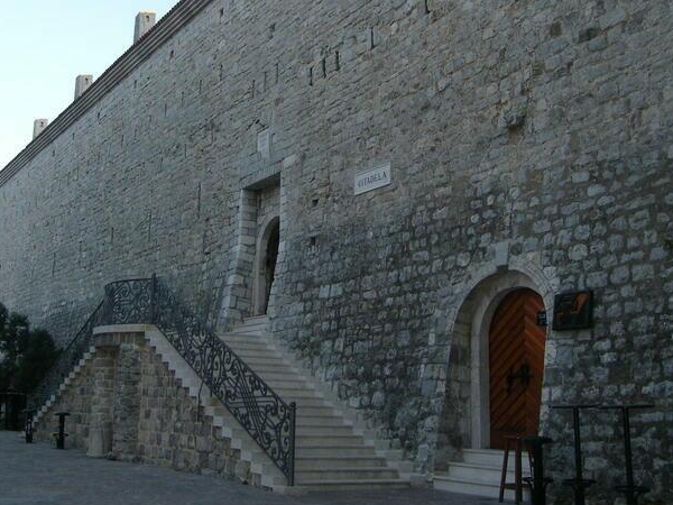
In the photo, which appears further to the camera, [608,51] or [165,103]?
[165,103]

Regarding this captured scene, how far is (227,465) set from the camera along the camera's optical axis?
928 cm

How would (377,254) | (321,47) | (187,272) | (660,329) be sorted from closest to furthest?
(660,329), (377,254), (321,47), (187,272)

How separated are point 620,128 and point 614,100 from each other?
1.07 feet

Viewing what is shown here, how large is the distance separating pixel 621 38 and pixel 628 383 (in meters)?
3.51

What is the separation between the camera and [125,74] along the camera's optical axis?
20.8 metres

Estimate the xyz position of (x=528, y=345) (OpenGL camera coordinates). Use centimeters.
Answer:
(221, -106, -910)

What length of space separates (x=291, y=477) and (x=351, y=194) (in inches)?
187

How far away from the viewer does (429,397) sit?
946 centimetres

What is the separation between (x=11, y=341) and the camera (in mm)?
21619

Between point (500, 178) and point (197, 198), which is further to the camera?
point (197, 198)

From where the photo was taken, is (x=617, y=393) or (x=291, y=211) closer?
(x=617, y=393)

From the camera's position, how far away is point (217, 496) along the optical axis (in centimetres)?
764

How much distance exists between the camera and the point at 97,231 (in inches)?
826

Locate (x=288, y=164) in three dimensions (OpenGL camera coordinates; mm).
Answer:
(-824, 1509, -13154)

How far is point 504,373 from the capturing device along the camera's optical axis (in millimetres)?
9361

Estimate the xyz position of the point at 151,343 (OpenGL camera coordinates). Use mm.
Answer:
(-2816, -1391, -11657)

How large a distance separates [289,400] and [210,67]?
8.71 metres

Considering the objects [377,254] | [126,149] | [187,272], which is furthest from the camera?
[126,149]

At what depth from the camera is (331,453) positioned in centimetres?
927

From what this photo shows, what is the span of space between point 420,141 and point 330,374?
3.55 metres

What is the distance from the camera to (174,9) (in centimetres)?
1794

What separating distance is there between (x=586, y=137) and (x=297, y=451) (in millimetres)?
4774
